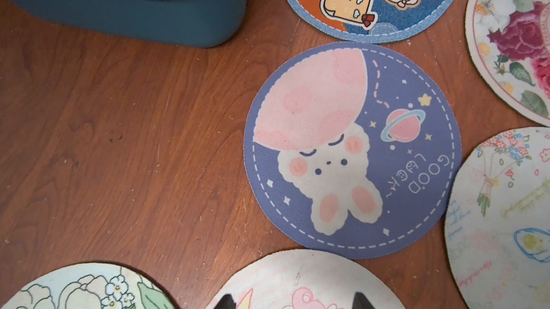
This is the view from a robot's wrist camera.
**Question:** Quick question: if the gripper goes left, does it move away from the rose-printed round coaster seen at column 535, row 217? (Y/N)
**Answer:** Y

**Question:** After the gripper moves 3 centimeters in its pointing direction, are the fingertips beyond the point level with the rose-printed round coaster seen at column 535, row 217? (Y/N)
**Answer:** N

